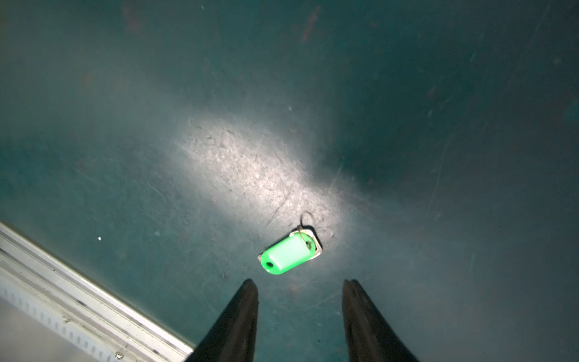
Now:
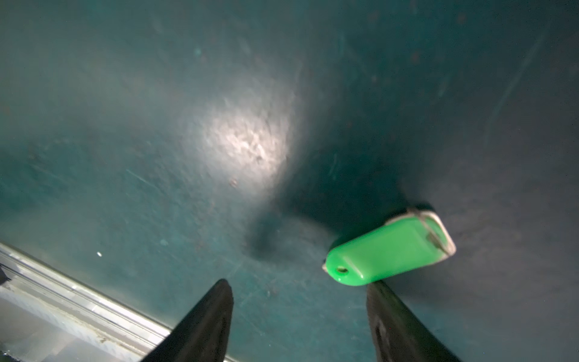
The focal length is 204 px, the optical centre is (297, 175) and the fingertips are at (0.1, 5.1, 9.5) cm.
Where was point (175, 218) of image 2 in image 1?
[170, 217]
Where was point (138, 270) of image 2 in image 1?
[128, 254]
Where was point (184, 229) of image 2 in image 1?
[175, 226]
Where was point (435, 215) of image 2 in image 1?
[311, 231]
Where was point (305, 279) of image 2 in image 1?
[247, 266]
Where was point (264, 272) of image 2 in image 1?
[222, 260]
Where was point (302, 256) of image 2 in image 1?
[247, 250]
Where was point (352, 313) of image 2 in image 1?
[274, 292]
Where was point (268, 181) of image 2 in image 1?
[234, 203]
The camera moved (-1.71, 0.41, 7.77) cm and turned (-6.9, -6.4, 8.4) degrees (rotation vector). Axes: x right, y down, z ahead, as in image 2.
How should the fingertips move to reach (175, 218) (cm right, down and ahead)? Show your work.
Match in image 1: (170, 217)
Lens distortion: small
With the camera's turn undone = (170, 217) rotated by (6.9, 6.4, -8.4) degrees = (207, 205)
Shift in x = 207 − 175 = 32 px
Pixels from centre = 207 − 297 = -90 px
Depth = (focal length × move right − pixels from centre × move ahead) / shift = (204 × (-1.71) − (-90) × 7.77) / 32 = (-348.84 − (-699.3)) / 32 = 350.46 / 32 = 11.0 cm
Right of the camera ≈ -6.7 cm
Down from the camera ≈ 2.1 cm
From the fingertips = (right, down, depth) − fingertips = (-6.7, 2.1, 11.0) − (0.1, 5.1, 9.5) = (-6.8, -3.0, 1.5) cm
Is that point where the fingertips would close? no
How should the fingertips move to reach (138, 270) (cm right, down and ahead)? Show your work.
Match in image 1: (128, 254)
Lens distortion: small
With the camera's turn undone = (128, 254) rotated by (6.9, 6.4, -8.4) degrees = (179, 241)
Shift in x = 179 − 138 = 41 px
Pixels from centre = 179 − 297 = -118 px
Depth = (focal length × move right − pixels from centre × move ahead) / shift = (204 × (-1.71) − (-118) × 7.77) / 41 = (-348.84 − (-916.86)) / 41 = 568.02 / 41 = 13.9 cm
Right of the camera ≈ -10.9 cm
Down from the camera ≈ 6.1 cm
From the fingertips = (right, down, depth) − fingertips = (-10.9, 6.1, 13.9) − (0.1, 5.1, 9.5) = (-11.0, 1.0, 4.4) cm
Is that point where the fingertips would close? no
